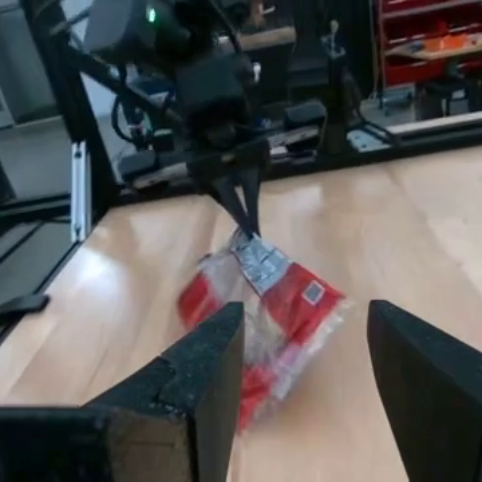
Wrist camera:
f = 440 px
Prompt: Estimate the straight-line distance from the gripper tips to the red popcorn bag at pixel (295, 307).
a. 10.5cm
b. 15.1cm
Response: b

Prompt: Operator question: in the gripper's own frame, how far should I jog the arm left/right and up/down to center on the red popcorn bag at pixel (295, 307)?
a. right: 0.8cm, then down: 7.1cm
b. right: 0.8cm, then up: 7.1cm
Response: a

